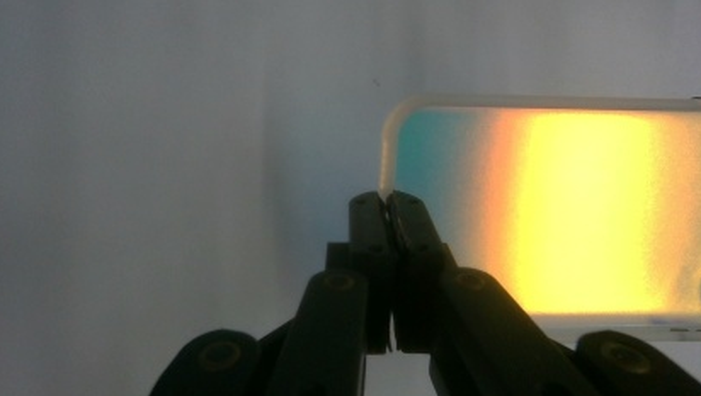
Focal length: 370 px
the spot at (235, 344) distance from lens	5.5cm
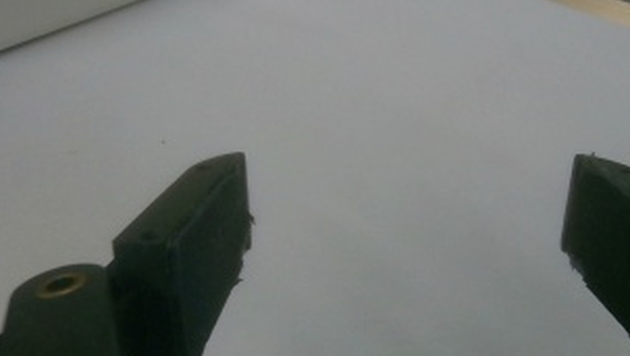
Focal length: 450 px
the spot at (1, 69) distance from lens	32.4cm
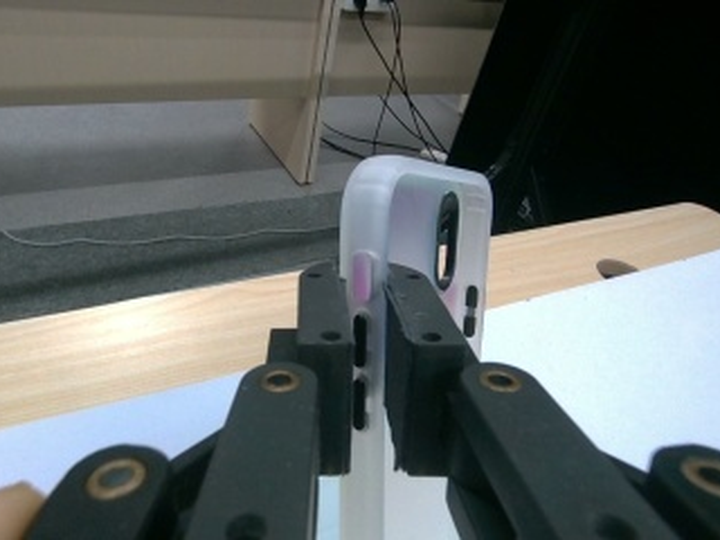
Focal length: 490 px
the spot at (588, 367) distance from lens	33.6cm
